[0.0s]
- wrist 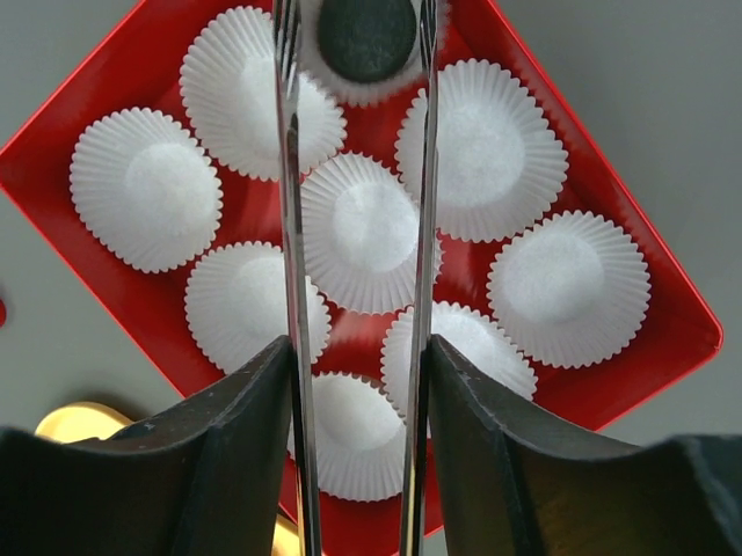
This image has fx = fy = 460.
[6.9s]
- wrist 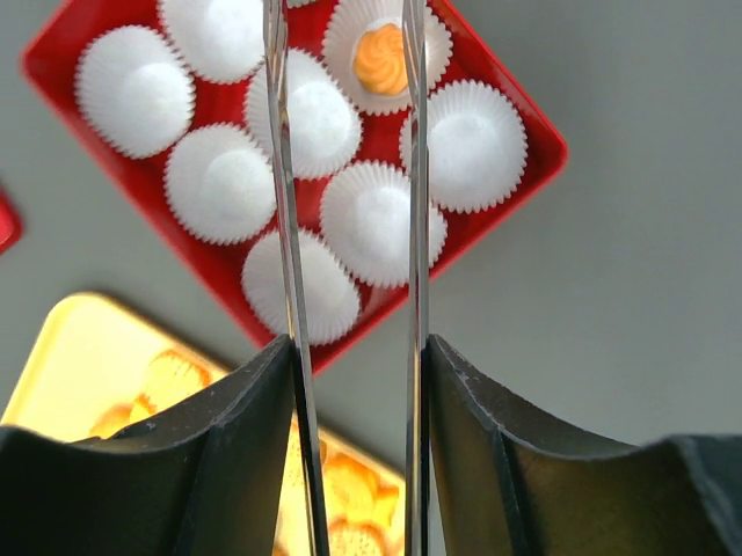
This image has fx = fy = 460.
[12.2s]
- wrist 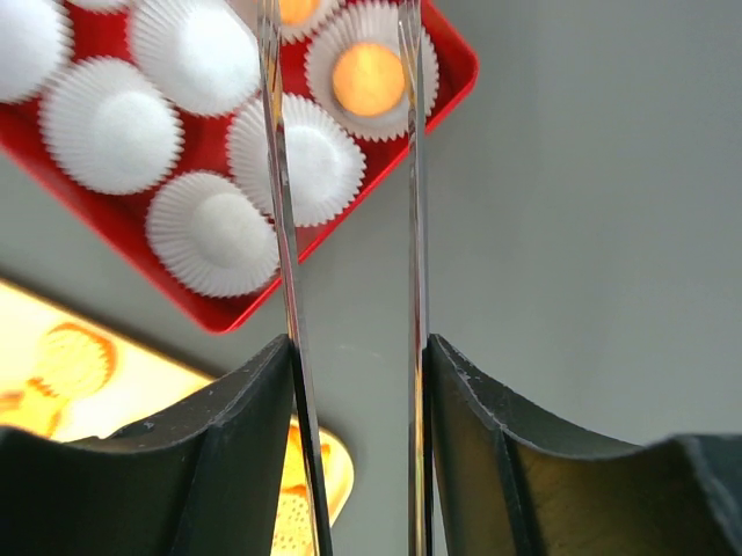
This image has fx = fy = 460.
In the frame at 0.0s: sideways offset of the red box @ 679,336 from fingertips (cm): right 13.5
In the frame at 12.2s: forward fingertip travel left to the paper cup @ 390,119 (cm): 16.2
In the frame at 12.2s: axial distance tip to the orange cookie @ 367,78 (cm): 18.3
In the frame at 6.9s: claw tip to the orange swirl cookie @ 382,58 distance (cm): 19.2
